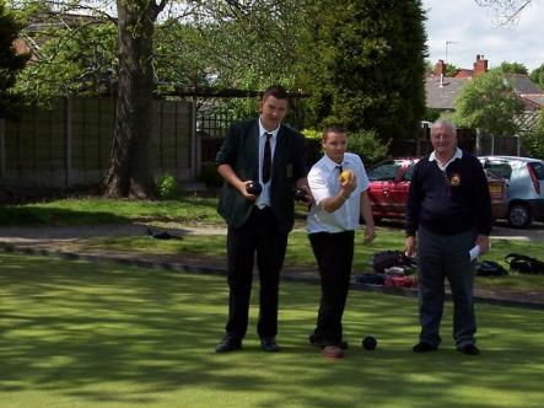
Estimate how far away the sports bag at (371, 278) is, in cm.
1388.3
